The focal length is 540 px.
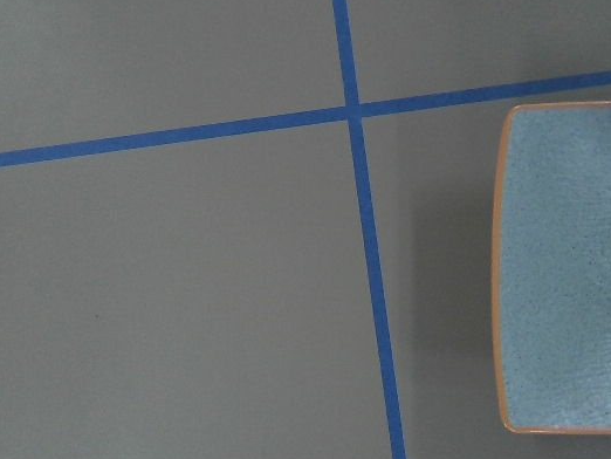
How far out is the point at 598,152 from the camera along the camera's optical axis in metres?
0.351

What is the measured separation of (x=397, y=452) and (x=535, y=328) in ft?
0.465

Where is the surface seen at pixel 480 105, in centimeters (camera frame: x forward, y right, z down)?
(40.5, 12.8, -9.1)

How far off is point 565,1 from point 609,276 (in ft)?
0.667

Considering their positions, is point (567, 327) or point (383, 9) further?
point (383, 9)

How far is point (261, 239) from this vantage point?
40.3cm

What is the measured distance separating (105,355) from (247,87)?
22.5cm

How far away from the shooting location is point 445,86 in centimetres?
40.4

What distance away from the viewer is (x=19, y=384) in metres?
0.399

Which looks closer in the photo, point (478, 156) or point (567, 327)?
point (567, 327)

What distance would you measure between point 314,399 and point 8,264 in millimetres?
249

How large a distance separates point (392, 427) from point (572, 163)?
225 mm

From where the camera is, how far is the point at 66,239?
0.400m

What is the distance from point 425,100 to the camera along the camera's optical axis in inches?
15.91

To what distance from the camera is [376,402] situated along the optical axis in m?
0.405

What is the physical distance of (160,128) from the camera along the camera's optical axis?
401 millimetres

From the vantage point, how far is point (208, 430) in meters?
0.403

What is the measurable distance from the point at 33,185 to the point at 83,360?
0.135 metres

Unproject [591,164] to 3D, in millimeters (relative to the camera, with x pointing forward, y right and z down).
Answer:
(353, 183, -42)

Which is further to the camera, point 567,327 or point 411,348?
point 411,348

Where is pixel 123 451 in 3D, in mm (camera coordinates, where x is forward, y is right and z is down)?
(401, -137, 167)
